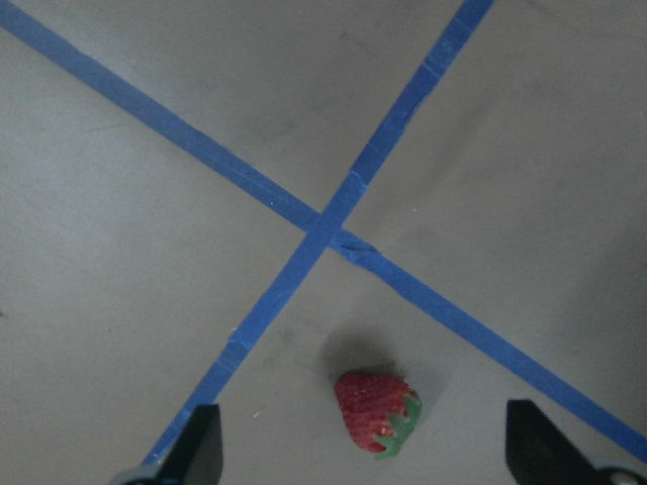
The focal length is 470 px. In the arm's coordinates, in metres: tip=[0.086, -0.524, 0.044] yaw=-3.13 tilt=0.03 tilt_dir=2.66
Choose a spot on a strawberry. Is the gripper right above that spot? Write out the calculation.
Strawberry: pixel (378, 404)
Where the gripper would land: (350, 361)
Offset right in the picture: about 0.009 m
Offset up in the picture: about -0.009 m
Picture right, in the arm's axes = (cos(yaw), sin(yaw)) = (cos(-3.13), sin(-3.13)) = (-1.000, -0.012)
Picture up, in the arm's axes = (-sin(yaw), cos(yaw)) = (0.012, -1.000)
Move = offset right * picture right + offset up * picture up = 0.009 * (-1.000, -0.012) + (-0.009) * (0.012, -1.000) = (-0.009, 0.009) m
Goal = tip + move = (0.086, -0.524) + (-0.009, 0.009) = (0.077, -0.515) m
Distance to move = sqrt((-0.009)^2 + 0.009^2) = 0.013 m
Lined up (within 0.02 m)? 0.013 < 0.02, so yes
